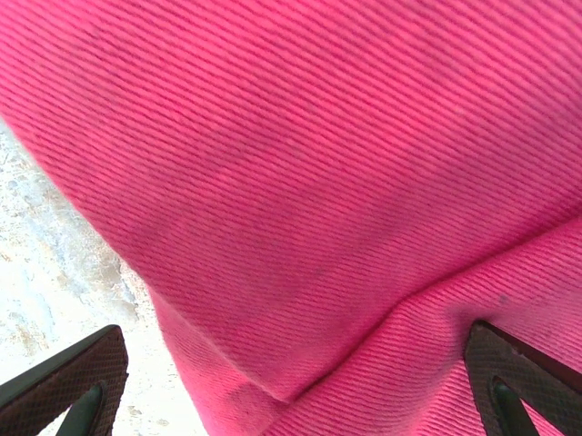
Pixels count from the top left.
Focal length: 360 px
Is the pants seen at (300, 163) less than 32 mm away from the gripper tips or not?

No

